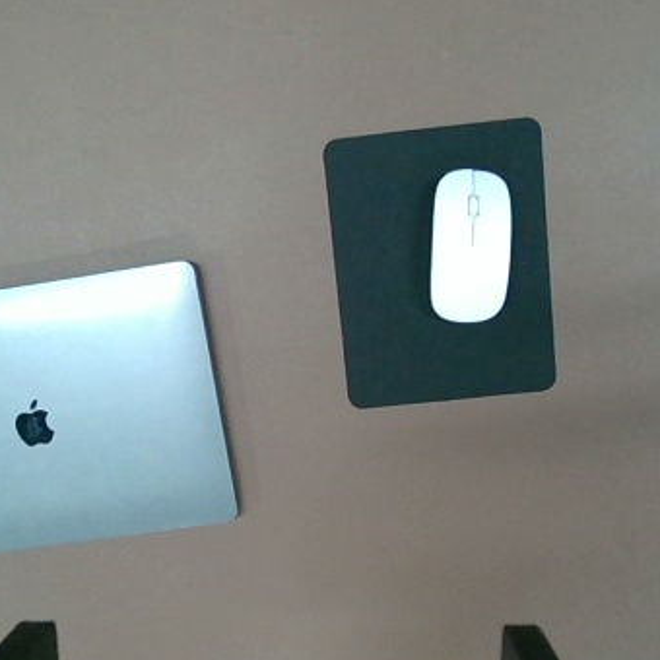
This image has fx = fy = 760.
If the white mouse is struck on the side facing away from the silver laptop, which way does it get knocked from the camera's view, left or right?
left
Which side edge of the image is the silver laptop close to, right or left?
left
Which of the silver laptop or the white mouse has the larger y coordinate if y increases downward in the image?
the silver laptop
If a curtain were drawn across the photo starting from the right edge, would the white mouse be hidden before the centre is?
yes
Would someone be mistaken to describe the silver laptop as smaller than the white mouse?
yes
